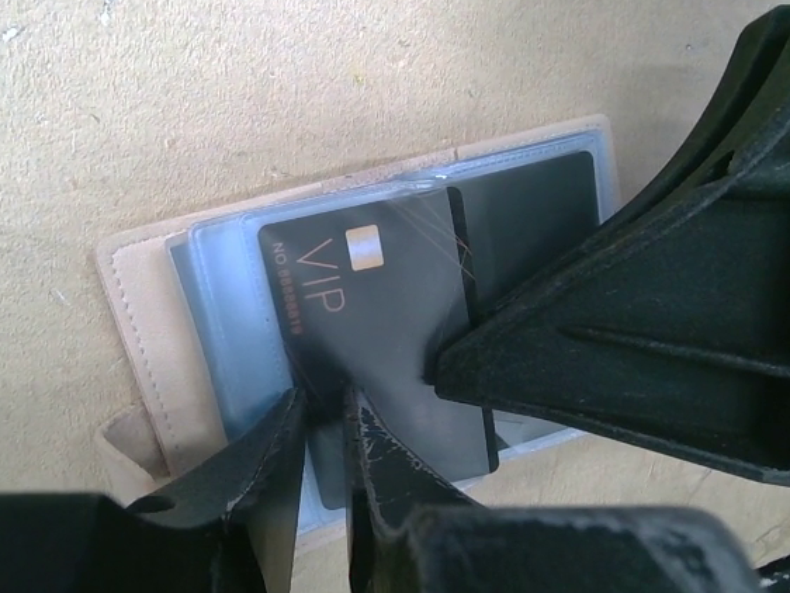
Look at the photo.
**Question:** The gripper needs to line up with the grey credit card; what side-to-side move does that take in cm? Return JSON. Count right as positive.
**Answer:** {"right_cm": 1.3}

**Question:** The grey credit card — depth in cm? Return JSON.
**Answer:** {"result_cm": 14.9}

